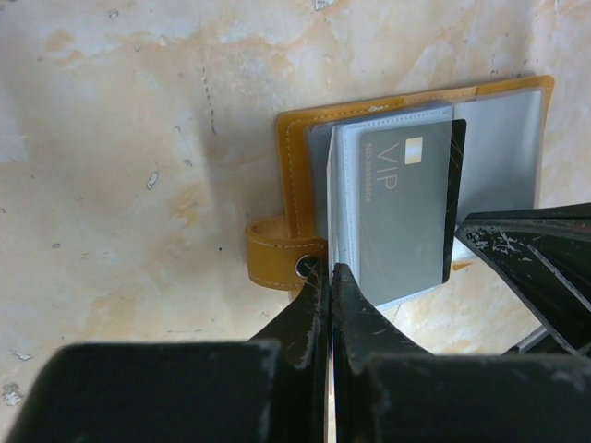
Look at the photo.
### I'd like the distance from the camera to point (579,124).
0.240 m

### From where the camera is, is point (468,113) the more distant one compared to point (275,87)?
Yes

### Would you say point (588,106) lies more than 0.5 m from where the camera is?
No

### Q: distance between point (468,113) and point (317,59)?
0.079 m

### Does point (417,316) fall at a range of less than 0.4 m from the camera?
Yes

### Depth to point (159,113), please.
0.130 m

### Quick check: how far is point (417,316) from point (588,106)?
0.174 m

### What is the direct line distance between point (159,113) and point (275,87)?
0.041 m

